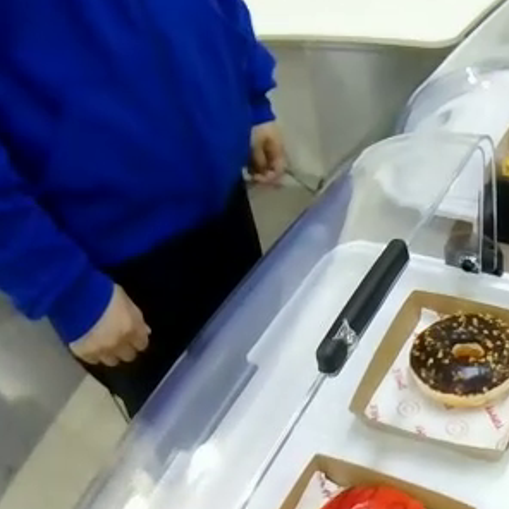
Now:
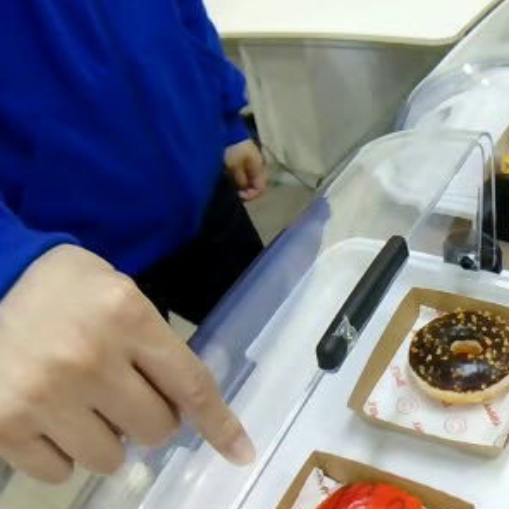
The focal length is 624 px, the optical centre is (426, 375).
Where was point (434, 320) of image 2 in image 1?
[435, 323]
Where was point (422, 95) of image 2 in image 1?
[422, 98]
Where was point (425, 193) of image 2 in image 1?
[426, 196]
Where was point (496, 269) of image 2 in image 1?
[497, 271]
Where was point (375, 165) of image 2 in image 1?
[376, 169]
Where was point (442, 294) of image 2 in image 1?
[444, 297]
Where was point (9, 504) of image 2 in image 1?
[11, 507]
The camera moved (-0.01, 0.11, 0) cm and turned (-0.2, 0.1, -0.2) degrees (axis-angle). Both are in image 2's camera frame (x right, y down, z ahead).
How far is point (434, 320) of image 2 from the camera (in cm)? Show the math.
Same point in image 1: (435, 323)
Lens distortion: small
Without the rotation = (435, 323) rotated by (0.2, -0.1, 0.2) degrees = (434, 321)
Parallax in y = 321 - 320 = 1 px, too small to triangulate
Depth: about 53.8 cm
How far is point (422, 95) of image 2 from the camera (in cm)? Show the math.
Same point in image 1: (422, 98)
Lens distortion: too large to triangulate
Depth: about 60.0 cm
